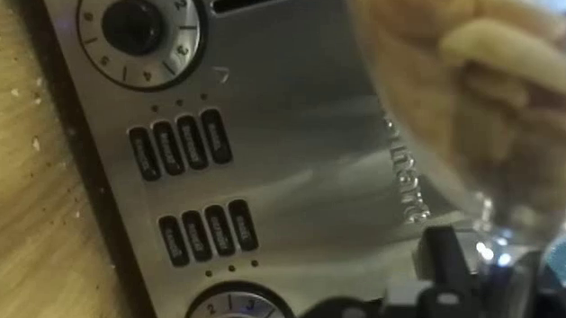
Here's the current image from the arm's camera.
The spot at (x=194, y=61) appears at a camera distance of 0.274 meters.
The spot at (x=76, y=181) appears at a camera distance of 0.295 meters.
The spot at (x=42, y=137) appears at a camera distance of 0.278 meters.
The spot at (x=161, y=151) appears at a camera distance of 0.287 meters.
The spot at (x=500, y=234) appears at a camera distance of 0.128 meters.
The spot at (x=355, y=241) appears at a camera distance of 0.285 meters.
